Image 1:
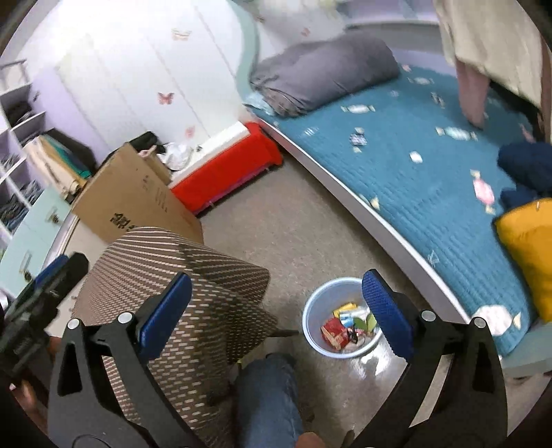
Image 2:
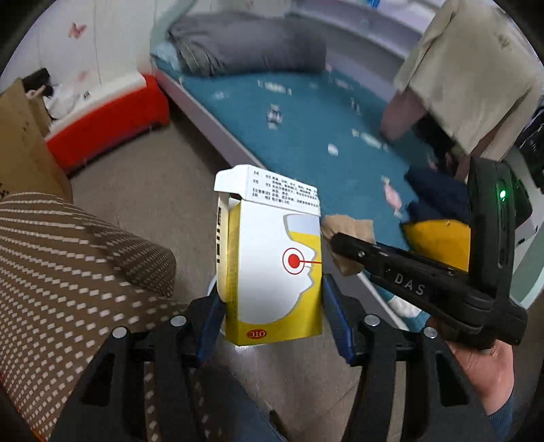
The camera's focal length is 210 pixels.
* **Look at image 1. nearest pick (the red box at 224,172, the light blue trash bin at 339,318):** The light blue trash bin
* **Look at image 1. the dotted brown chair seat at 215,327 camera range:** 0.233 m
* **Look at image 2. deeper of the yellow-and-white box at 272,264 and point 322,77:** Point 322,77
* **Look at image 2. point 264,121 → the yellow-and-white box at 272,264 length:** 0.686 m
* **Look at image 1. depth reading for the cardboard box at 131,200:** 0.945 m
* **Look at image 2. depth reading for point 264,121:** 0.669 m
